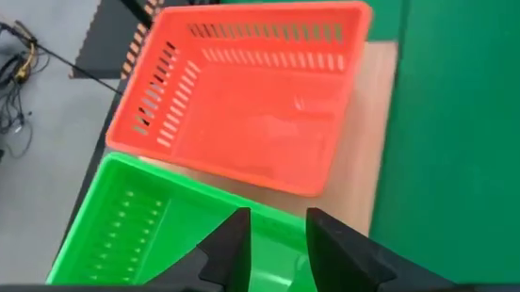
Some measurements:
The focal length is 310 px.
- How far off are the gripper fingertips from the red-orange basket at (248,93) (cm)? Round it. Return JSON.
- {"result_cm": 15}
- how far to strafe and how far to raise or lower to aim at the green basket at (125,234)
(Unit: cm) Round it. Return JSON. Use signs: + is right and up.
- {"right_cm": -9, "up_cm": -5}
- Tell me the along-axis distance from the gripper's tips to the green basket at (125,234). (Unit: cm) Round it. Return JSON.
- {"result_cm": 8}
